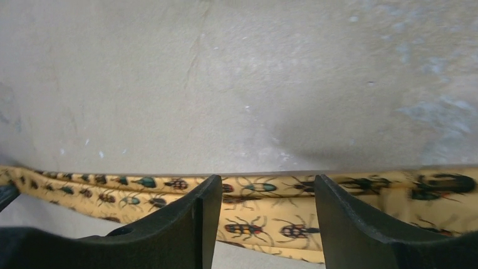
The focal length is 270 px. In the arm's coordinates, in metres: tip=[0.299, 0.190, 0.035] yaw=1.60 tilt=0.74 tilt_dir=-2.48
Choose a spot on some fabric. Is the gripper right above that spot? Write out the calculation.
Fabric: pixel (452, 202)
Spot straight below the gripper: (287, 164)
Offset right in the image ≈ 0.089 m
Offset up in the image ≈ -0.002 m
Image right, in the arm's axes = (cos(yaw), sin(yaw)) = (cos(1.60), sin(1.60)) = (-0.029, 1.000)
Image up, in the arm's axes = (-sin(yaw), cos(yaw)) = (-1.000, -0.029)
Move = offset right × image right + offset up × image up = 0.089 × (-0.029, 1.000) + (-0.002) × (-1.000, -0.029) = (-0.001, 0.089) m
New position = tip + move = (0.299, 0.190) + (-0.001, 0.089) = (0.298, 0.279) m
Length of the move = √((-0.001)² + 0.089²) = 0.089 m
Lined up (within 0.02 m)? 0.089 ≥ 0.02, so no
